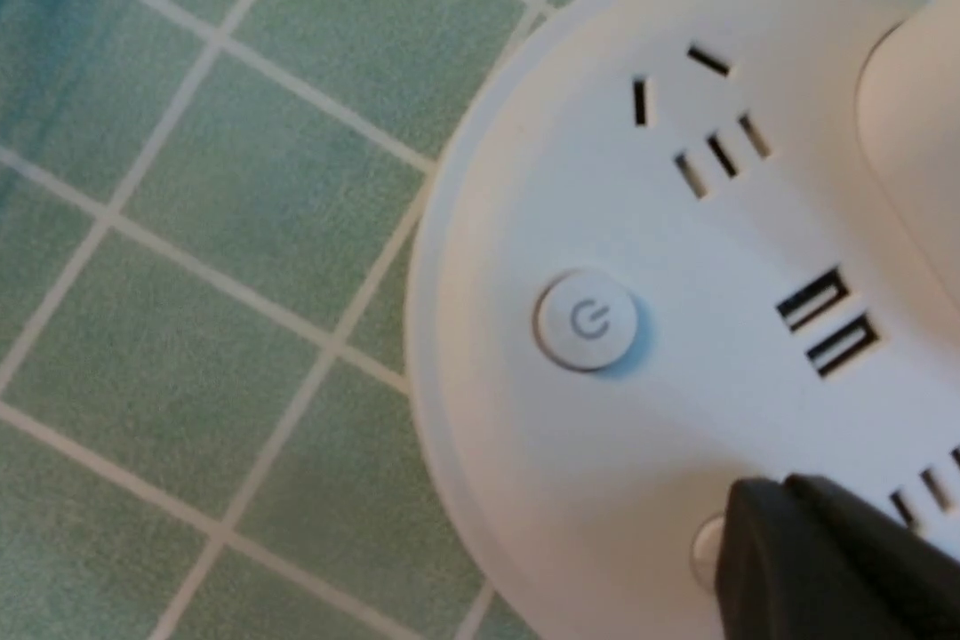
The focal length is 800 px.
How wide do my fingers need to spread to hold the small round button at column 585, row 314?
Just about 15 mm.

